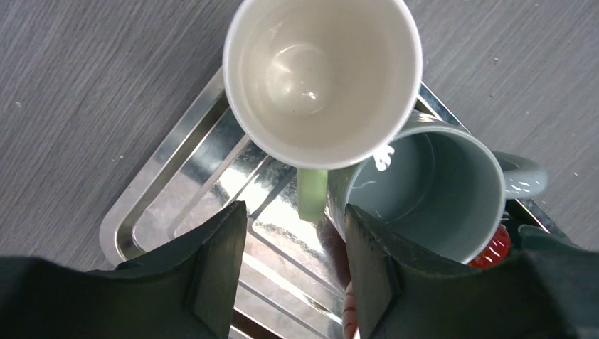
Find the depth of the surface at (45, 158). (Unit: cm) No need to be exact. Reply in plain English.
From the lens, the surface at (45, 158) is about 22 cm away.
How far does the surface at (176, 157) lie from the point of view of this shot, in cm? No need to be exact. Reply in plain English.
The distance from the camera to the surface at (176, 157) is 23 cm.
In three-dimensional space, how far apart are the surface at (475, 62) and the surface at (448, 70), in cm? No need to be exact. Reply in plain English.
The actual distance between the surface at (475, 62) and the surface at (448, 70) is close to 2 cm.
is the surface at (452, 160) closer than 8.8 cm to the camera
no
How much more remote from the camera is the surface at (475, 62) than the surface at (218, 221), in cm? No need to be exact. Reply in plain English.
Relative to the surface at (218, 221), the surface at (475, 62) is further back by 12 cm.
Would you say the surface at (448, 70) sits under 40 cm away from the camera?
yes
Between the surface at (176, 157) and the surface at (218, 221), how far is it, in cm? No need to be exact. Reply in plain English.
The distance of the surface at (218, 221) from the surface at (176, 157) is about 13 cm.
